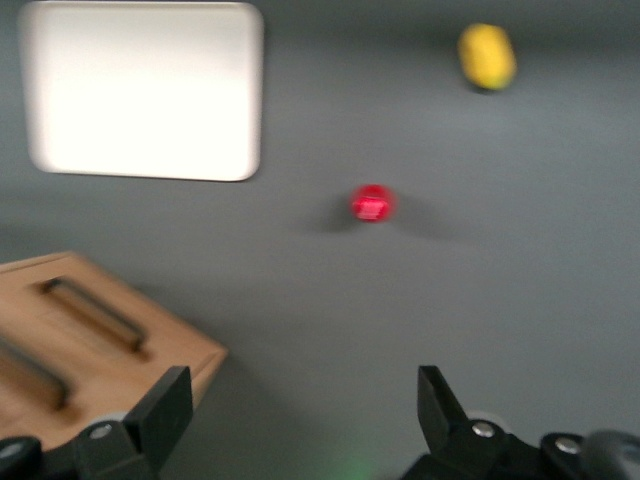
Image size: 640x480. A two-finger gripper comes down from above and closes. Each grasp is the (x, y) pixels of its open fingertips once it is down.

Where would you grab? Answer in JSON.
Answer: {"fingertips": [[347, 208], [395, 198]]}

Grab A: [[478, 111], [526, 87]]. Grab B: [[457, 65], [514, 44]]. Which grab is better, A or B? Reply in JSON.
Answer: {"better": "B", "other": "misses"}

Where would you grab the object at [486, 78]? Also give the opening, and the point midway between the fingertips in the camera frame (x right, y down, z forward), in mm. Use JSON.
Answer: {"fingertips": [[462, 64], [510, 47]], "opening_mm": 68, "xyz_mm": [228, -261, 540]}

